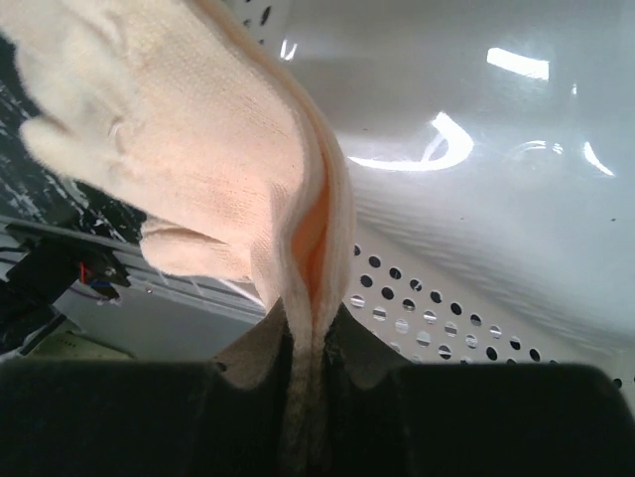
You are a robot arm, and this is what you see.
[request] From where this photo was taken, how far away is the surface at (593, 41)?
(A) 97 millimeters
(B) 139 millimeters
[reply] (B) 139 millimeters
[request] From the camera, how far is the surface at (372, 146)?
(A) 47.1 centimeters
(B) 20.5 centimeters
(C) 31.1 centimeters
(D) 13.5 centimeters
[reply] (B) 20.5 centimeters
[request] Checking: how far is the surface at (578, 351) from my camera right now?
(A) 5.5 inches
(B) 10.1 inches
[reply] (B) 10.1 inches
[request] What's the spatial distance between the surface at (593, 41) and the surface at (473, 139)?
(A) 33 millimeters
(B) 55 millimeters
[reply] (B) 55 millimeters
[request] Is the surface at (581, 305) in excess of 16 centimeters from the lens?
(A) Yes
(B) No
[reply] (A) Yes
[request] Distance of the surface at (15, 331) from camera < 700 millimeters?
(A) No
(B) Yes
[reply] (B) Yes
